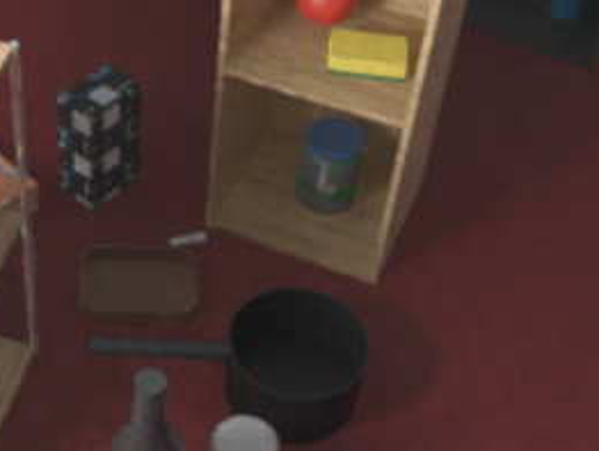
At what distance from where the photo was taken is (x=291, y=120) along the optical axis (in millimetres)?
1794

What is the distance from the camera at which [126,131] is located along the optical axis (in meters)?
1.65

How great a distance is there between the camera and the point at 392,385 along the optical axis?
1524 millimetres

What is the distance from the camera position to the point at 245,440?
1307 millimetres

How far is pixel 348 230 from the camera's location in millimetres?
1698

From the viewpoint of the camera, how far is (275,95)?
177.2cm

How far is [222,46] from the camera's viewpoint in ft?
4.80
